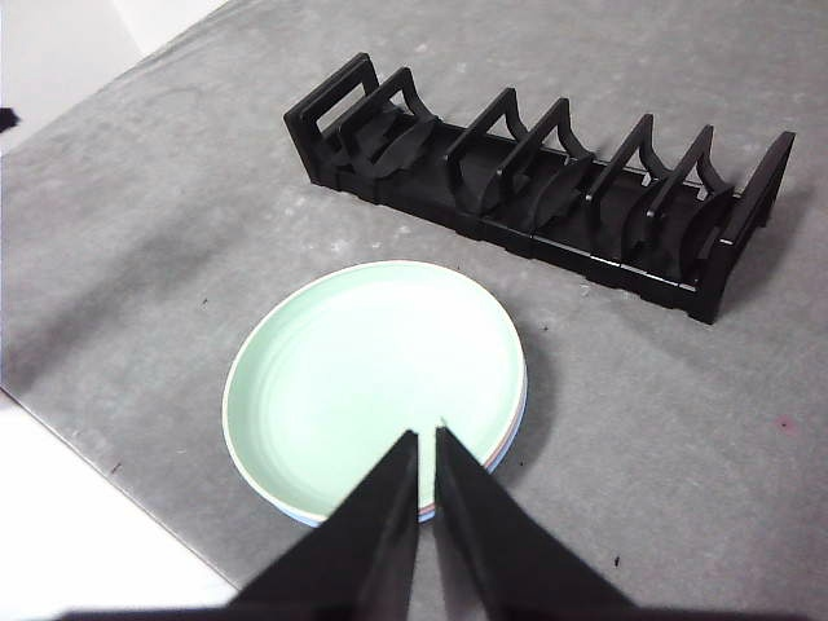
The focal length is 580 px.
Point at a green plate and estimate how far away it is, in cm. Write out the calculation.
Position in the image: (375, 387)
Edge pixels: (223, 399), (527, 385)
Size in pixels = √((527 − 223)² + (399 − 385)²) = 304 px
Actual size ≈ 20.3 cm
Depth = focal length × actual size ÷ size in pixels = 580 × 20.3 ÷ 304 = 38.7 cm
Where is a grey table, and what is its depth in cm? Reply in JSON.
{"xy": [673, 414], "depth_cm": 36.8}
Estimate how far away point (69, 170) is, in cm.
72.0
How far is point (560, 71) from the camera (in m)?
0.637
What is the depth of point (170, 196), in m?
0.639
